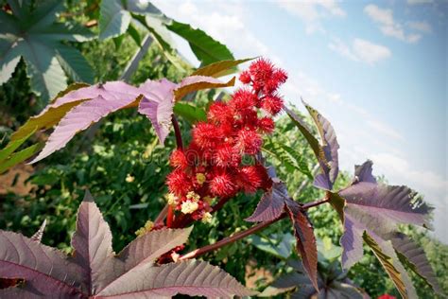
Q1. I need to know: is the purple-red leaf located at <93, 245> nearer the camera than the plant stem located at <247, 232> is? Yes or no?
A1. Yes

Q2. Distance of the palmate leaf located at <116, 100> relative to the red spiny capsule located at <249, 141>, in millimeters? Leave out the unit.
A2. 142

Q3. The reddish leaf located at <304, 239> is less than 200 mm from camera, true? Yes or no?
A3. No

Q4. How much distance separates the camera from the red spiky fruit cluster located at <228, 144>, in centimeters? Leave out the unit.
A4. 60.1

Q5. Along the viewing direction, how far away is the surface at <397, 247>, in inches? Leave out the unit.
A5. 25.7

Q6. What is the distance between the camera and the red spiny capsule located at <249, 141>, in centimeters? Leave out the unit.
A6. 59.1

